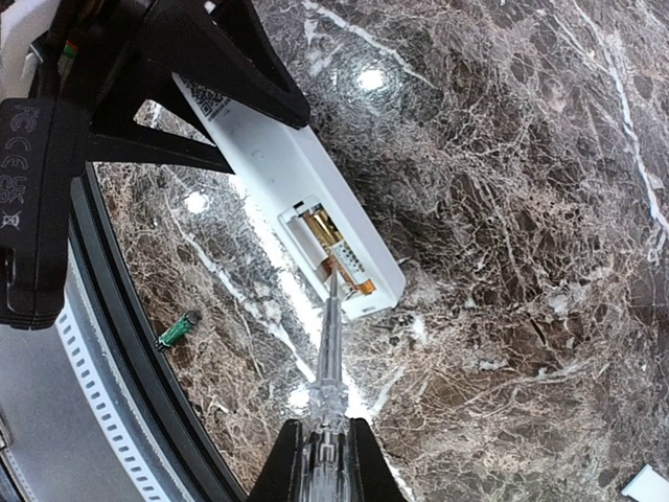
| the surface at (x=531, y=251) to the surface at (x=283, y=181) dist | 13.1 cm. |
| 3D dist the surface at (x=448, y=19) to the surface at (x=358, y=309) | 17.4 cm. |
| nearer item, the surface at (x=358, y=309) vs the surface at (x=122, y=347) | The surface at (x=358, y=309). |
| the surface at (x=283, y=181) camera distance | 14.7 cm. |
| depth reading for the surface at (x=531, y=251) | 16.8 cm. |
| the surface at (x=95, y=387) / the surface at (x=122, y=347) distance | 6.4 cm. |
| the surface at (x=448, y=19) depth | 17.3 cm. |
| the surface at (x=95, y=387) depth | 26.0 cm. |
